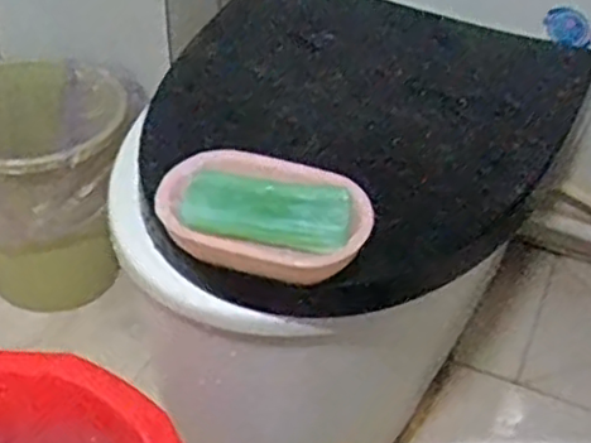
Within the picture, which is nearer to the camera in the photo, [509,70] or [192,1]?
[509,70]

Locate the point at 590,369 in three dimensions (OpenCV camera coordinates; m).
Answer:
(0.403, 0.202, 1.096)

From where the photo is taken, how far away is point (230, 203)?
0.58m

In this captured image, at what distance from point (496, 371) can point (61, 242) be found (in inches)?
23.40

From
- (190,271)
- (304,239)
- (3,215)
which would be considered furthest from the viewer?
(3,215)

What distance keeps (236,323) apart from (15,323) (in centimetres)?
64.6

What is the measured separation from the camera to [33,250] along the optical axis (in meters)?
1.04

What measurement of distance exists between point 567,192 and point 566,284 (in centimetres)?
14.1

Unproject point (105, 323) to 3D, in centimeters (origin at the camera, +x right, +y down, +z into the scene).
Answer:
(-26.5, 14.3, 114.4)

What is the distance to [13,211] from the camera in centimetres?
100.0

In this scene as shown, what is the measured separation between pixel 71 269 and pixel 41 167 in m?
0.15

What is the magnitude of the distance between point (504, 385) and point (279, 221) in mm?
610

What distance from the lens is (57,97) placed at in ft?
3.79

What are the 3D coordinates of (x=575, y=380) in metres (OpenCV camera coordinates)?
(0.377, 0.214, 1.080)

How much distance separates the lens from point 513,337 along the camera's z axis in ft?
3.65

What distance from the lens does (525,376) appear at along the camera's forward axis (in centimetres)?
108.8

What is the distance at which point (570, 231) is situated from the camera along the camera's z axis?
48.45 inches

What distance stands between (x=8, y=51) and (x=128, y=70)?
0.19 m

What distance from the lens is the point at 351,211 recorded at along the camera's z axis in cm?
57.4

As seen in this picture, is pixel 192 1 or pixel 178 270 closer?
pixel 178 270

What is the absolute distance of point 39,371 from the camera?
1.984ft

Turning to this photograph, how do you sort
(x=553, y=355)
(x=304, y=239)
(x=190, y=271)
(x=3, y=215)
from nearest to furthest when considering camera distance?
(x=304, y=239)
(x=190, y=271)
(x=3, y=215)
(x=553, y=355)

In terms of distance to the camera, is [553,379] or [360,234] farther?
[553,379]
